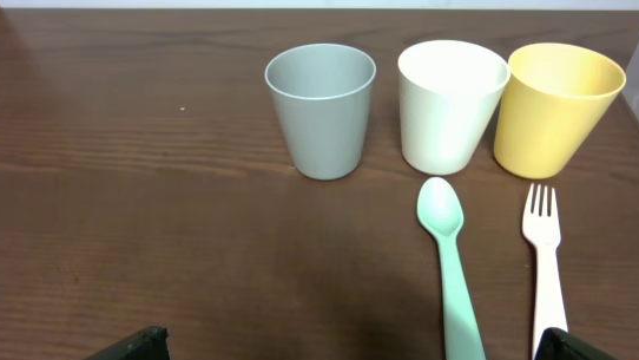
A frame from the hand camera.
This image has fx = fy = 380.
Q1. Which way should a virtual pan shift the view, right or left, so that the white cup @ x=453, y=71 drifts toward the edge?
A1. Left

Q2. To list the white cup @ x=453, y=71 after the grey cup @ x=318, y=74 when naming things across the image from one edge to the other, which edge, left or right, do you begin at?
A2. Left

